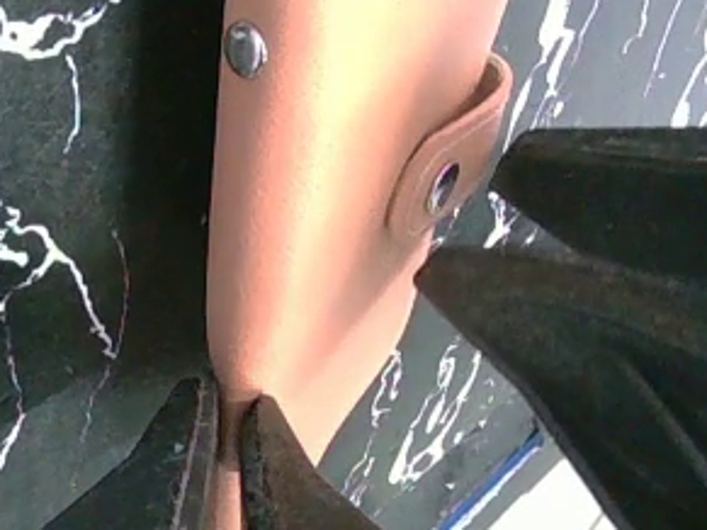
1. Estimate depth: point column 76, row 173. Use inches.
4.9 in
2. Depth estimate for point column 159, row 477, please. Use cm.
10.1 cm
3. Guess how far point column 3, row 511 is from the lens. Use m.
0.149 m
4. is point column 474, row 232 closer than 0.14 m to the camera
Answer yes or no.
No
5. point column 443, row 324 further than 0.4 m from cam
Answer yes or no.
No
